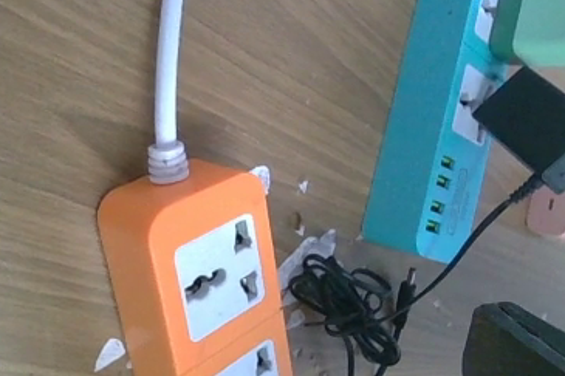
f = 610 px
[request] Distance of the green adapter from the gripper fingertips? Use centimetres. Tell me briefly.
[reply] roughly 25.4cm
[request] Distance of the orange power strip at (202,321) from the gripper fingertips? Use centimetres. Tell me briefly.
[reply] roughly 10.5cm
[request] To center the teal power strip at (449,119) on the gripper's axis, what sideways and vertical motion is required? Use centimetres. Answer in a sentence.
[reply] Move 10.6cm right and 4.8cm down.
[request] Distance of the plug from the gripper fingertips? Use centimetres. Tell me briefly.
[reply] roughly 22.6cm
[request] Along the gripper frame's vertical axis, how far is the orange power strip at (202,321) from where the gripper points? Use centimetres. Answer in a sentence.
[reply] Move 7.0cm down.
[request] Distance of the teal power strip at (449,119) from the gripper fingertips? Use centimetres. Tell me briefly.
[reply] roughly 22.1cm
